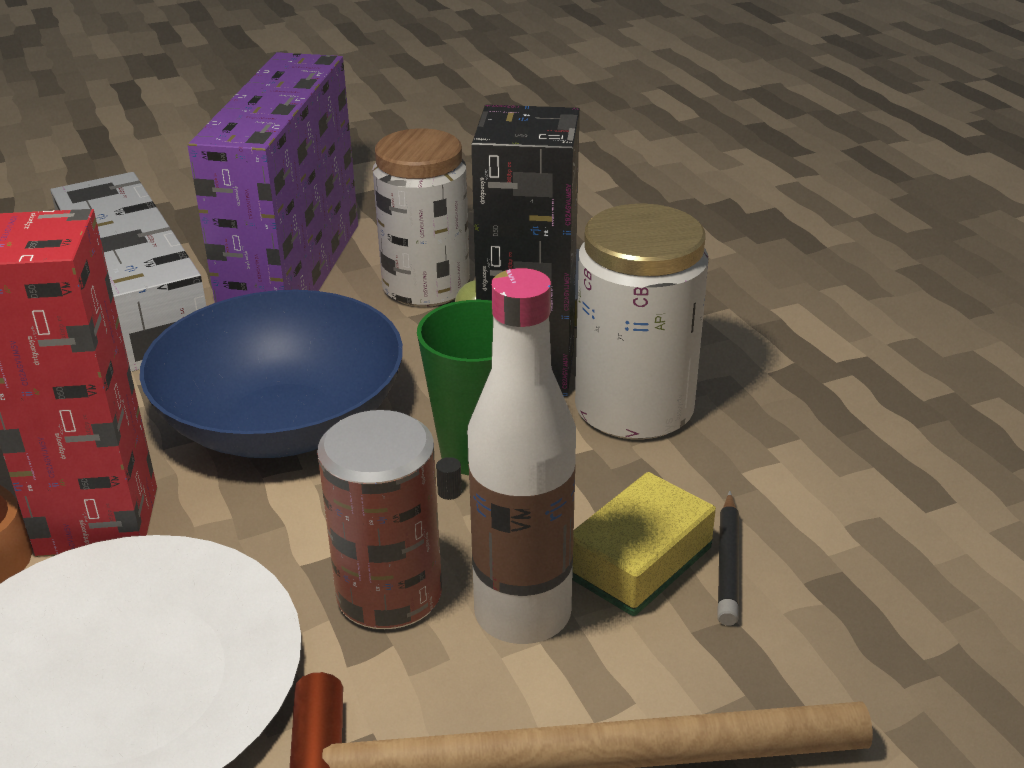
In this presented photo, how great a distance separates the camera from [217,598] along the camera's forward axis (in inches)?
29.29

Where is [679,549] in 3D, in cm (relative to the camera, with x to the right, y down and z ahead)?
(10.4, 10.3, 75.2)

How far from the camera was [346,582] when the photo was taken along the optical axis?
2.353 feet

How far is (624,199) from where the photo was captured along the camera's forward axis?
1.210m

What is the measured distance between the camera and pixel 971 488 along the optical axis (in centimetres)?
83.8

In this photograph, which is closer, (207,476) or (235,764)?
(235,764)

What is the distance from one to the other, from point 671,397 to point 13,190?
75.6 centimetres

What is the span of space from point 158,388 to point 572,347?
1.041ft

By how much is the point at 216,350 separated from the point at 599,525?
35.8cm

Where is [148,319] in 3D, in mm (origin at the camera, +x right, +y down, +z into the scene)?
(-285, -50, 948)

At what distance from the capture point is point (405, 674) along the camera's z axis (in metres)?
0.705

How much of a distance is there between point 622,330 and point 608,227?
0.236 feet

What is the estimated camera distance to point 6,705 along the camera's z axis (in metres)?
0.684

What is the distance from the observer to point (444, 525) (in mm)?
812

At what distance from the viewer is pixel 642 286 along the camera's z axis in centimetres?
80.7

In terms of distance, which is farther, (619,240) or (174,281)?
(174,281)

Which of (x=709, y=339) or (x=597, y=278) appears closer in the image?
(x=597, y=278)

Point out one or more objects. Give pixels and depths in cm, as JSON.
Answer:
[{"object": "jar", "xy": [640, 319], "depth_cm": 82.1}, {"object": "sponge", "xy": [641, 542], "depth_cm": 74.3}]
